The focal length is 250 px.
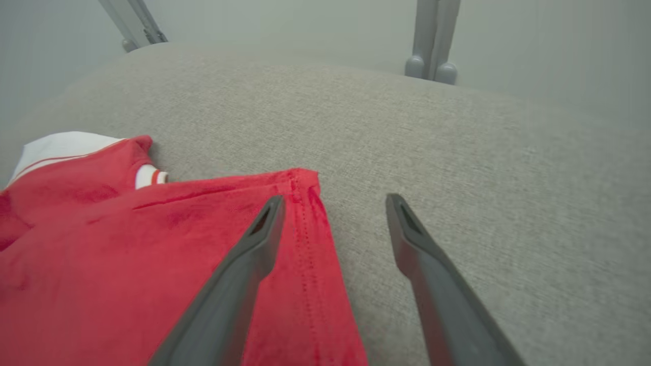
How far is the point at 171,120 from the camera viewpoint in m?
0.263

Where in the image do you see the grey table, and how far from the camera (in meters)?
[457,152], 0.187 meters

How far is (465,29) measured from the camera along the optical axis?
17.49 inches

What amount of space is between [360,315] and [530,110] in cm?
22.4

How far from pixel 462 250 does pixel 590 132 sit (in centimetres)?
16.1

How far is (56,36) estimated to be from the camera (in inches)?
30.16

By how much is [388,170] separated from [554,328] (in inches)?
4.76

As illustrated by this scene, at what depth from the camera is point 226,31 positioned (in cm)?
79.4

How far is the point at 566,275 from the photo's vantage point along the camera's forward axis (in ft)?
0.411

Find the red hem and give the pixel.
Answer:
(305,203)

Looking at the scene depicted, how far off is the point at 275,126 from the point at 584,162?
24.0 cm

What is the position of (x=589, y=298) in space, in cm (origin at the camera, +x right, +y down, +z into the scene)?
(13.0, 5.7, 11.7)

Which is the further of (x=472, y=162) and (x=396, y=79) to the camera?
(x=396, y=79)

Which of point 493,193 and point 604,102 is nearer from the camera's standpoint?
point 493,193

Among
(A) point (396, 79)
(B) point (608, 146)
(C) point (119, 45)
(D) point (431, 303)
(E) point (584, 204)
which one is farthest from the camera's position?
(C) point (119, 45)

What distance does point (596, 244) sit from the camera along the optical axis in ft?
0.436

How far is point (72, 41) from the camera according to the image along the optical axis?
0.808m

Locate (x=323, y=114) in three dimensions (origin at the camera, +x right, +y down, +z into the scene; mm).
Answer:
(-1, -64, 236)

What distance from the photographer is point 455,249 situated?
14.1 cm
